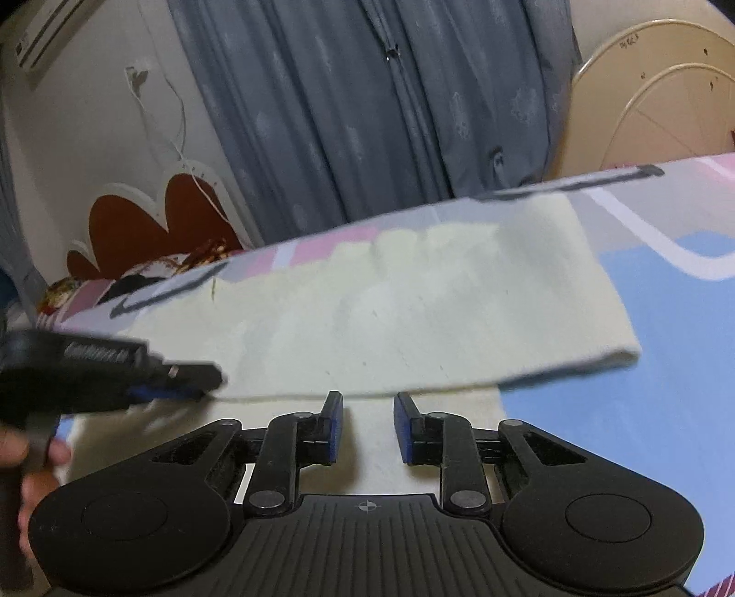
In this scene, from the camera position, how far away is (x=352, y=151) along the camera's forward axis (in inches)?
43.04

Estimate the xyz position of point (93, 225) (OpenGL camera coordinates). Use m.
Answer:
(-1.509, 0.503, -1.364)

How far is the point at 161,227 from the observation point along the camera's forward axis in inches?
53.04

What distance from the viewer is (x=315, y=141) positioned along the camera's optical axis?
1.066 metres

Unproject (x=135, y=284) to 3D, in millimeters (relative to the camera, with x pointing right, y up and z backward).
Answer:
(-784, 109, -953)

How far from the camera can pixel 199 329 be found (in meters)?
0.299

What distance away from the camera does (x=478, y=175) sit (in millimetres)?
1048

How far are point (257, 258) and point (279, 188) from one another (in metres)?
0.883

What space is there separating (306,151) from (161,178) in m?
0.746

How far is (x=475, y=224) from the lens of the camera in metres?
0.278

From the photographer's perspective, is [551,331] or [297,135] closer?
[551,331]

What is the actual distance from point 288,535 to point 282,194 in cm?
126.3

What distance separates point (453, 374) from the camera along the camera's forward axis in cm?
16.3

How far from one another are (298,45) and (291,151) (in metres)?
0.400

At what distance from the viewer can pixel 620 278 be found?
0.169m

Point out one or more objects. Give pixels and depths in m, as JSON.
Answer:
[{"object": "patchwork bedspread", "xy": [643, 413], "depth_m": 0.105}]

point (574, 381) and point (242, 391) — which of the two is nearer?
point (574, 381)

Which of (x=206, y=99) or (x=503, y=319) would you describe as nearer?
(x=503, y=319)
